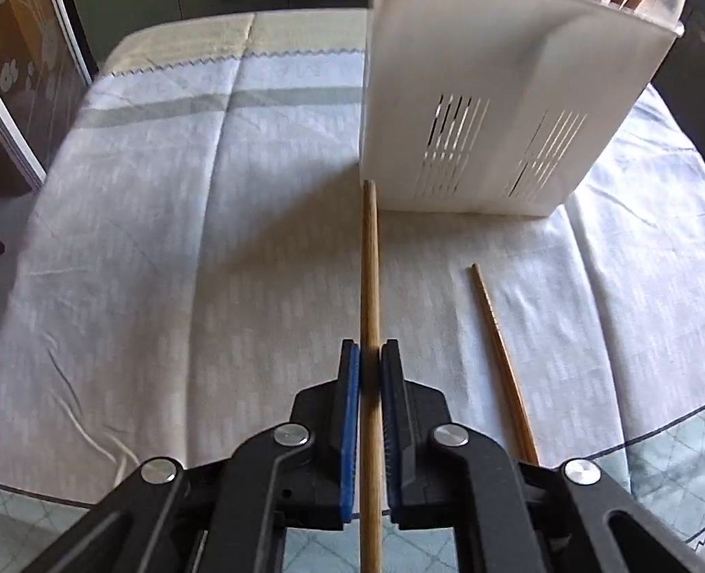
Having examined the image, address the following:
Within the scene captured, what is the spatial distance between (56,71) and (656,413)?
1.487 metres

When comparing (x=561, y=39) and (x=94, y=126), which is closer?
(x=561, y=39)

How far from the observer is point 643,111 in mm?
332

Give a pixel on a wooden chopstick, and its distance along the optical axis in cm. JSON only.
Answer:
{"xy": [369, 274], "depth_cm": 13.9}

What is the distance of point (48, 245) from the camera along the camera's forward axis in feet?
0.763

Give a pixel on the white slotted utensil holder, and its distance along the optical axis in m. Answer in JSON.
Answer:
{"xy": [500, 103], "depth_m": 0.171}

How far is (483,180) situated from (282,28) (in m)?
0.265

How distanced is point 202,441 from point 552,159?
236 millimetres

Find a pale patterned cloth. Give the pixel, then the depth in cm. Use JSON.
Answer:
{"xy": [165, 212], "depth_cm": 24.8}

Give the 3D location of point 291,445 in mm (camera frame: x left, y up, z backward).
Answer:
(12, -31, -76)

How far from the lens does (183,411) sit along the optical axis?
0.197 metres

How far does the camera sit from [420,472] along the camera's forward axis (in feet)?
0.246

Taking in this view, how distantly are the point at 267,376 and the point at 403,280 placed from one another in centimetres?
9.1

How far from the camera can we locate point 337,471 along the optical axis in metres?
0.074

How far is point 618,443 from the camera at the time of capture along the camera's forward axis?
0.644 feet

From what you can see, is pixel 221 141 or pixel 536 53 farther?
pixel 221 141

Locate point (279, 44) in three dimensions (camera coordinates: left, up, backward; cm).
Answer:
(6.8, 21.8, -33.3)

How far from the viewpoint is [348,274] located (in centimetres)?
23.6

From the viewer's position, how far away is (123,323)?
0.215 metres

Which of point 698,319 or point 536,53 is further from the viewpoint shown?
point 698,319
